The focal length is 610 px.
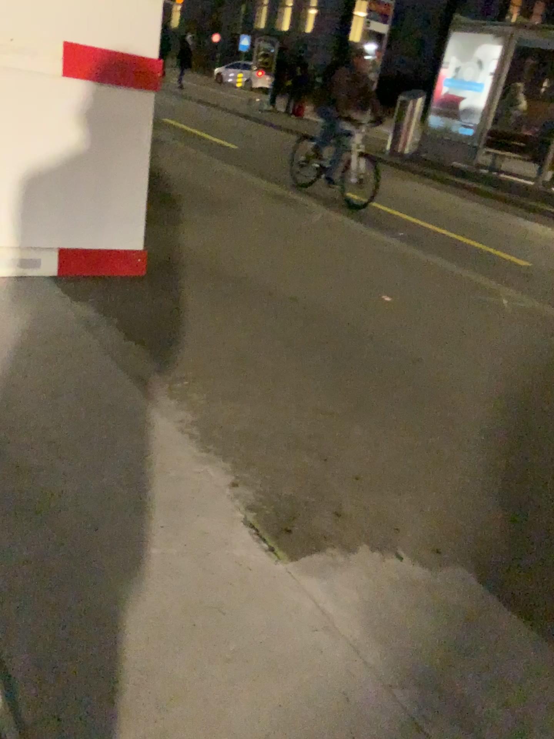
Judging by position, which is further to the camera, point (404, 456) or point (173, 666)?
point (404, 456)

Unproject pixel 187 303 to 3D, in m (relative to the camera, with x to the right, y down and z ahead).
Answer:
(-0.47, -0.31, 3.24)

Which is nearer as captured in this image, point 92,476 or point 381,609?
point 381,609

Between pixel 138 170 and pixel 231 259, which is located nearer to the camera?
pixel 138 170

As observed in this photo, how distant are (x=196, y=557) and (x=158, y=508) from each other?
8.2 inches

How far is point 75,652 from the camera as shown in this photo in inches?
48.9

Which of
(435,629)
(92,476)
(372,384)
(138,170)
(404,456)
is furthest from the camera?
(138,170)

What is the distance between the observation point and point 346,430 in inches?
91.7

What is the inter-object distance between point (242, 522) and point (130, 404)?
0.69 m

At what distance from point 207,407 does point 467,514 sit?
38.5 inches

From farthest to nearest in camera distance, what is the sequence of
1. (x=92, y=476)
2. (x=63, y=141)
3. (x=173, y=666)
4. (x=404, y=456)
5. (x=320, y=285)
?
(x=320, y=285) → (x=63, y=141) → (x=404, y=456) → (x=92, y=476) → (x=173, y=666)

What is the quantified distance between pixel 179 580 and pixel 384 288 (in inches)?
124

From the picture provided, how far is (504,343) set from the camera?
145 inches

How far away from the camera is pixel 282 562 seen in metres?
1.60

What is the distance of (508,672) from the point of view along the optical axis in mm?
1422

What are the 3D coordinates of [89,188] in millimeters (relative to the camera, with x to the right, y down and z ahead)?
(-958, -892, 3131)

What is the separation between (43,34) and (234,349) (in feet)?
5.43

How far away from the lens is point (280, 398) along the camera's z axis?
246cm

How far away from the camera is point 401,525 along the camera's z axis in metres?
1.86

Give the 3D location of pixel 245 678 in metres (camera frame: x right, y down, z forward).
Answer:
(-0.06, 0.66, 1.27)

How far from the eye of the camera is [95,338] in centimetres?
263

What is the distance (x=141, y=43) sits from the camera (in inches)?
116

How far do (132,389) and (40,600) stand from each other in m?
1.02
